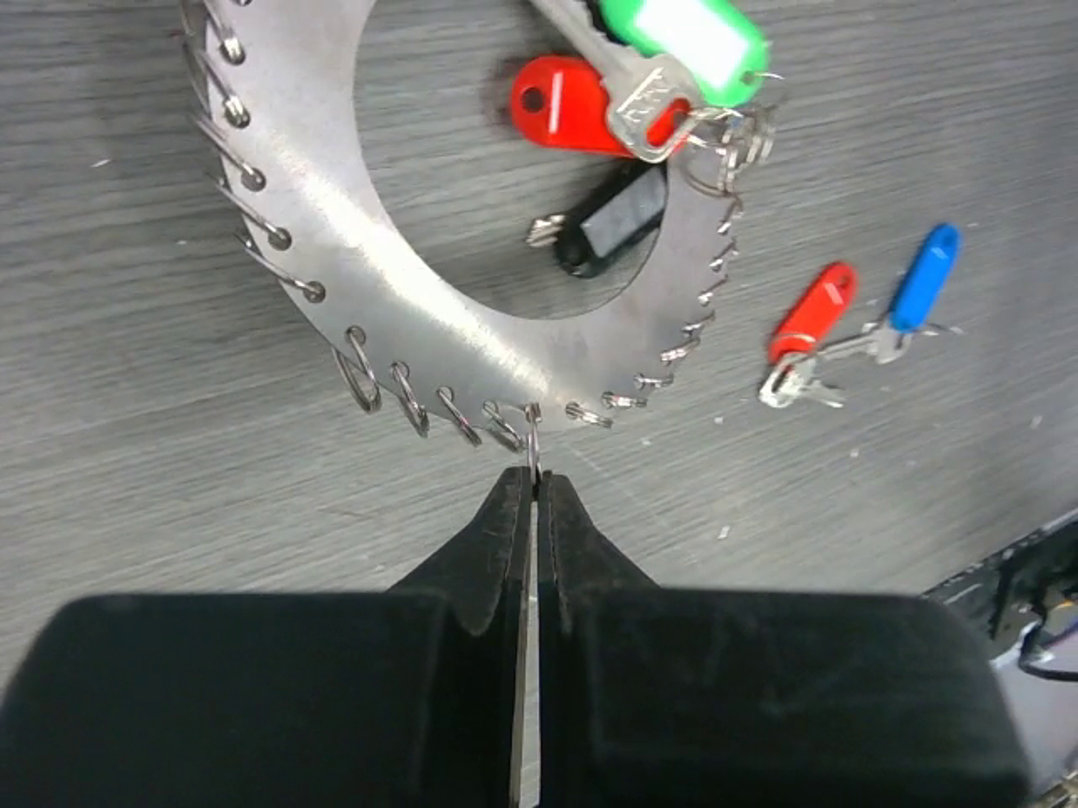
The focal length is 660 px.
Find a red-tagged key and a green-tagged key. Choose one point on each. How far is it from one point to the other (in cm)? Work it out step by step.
Red-tagged key: pixel (802, 332), depth ≈ 25.9 cm
Green-tagged key: pixel (704, 34), depth ≈ 17.0 cm
Gap across the image ≈ 9.1 cm
Depth gap = 25.9 − 17.0 = 8.9 cm
Straight-line distance = √(gap across the image² + depth gap²) = √(9.1² + 8.9²) = 12.7 cm
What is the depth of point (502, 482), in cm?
13.1
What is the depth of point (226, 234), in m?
0.160
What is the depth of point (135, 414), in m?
0.165
